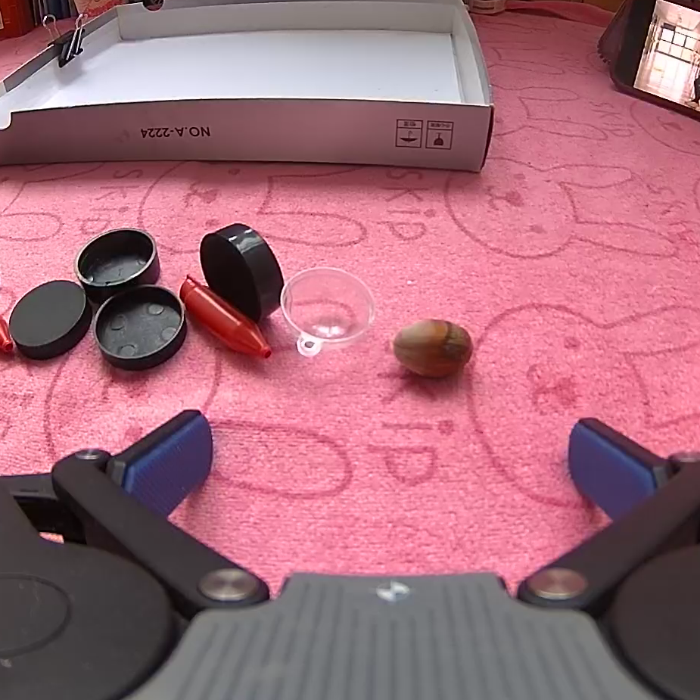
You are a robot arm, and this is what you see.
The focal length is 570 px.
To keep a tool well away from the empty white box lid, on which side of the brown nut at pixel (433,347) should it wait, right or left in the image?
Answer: right
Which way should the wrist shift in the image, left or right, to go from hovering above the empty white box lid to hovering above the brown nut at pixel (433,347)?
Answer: right
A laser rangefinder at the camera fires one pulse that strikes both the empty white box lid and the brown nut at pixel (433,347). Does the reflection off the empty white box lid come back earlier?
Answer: no
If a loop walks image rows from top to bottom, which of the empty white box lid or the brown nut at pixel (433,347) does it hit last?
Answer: the brown nut
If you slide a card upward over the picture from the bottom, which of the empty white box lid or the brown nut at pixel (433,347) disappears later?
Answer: the empty white box lid
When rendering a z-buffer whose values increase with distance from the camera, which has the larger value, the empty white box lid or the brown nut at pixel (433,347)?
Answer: the empty white box lid
